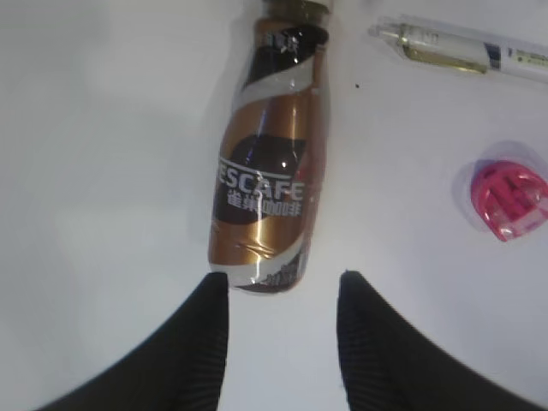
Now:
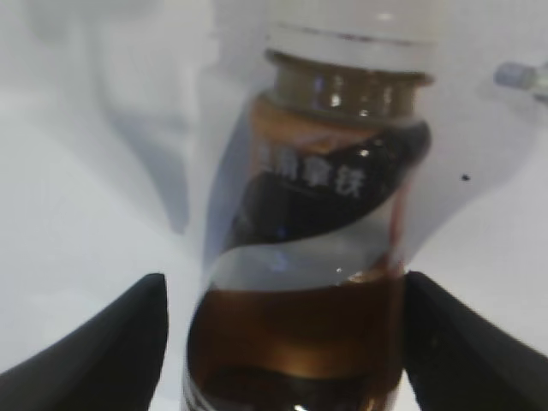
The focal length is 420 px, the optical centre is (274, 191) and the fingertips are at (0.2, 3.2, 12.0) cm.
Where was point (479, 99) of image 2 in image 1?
[361, 44]
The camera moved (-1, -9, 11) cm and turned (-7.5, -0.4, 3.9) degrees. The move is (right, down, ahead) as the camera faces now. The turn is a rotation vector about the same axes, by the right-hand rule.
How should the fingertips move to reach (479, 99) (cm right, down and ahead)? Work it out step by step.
Same point in image 1: (361, 44)
Lens distortion: small
With the camera's turn undone = (361, 44) rotated by (7.5, 0.4, -3.9) degrees = (356, -27)
Parallax in y = -27 - 99 = -126 px
Pixels from centre = -27 - 191 = -218 px
Depth = (focal length * move down - pixels from centre * move ahead) / parallax = (420 * (-9) - (-218) * 11) / (-126) = (-3780 - (-2398)) / (-126) = -1382 / (-126) = 11.0 cm
Right of the camera = (x - centre x) * depth / focal length = (479 - 274) * 11.0 / 420 = 5.4 cm
Down from the camera = (y - centre y) * depth / focal length = (99 - 191) * 11.0 / 420 = -2.4 cm
From the fingertips = (right, down, depth) - fingertips = (5.4, -2.4, 11.0) - (0.2, 3.2, 12.0) = (5.2, -5.6, -1.0) cm
Between the fingers? no
